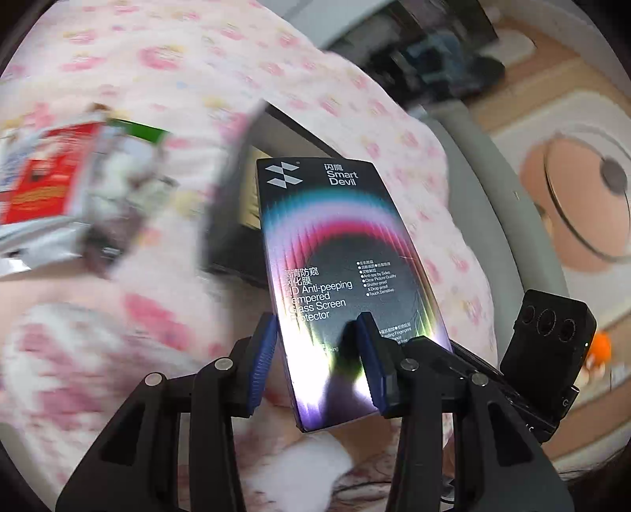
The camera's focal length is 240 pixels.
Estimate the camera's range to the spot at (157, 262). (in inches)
8.6 inches
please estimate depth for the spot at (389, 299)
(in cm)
13.0 centimeters
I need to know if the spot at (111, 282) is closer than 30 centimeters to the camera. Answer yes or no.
yes
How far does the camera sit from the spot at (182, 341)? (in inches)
8.2 inches
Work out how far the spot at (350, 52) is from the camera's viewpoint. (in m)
1.371 meters
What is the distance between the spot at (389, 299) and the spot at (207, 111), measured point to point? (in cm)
40.3 centimeters
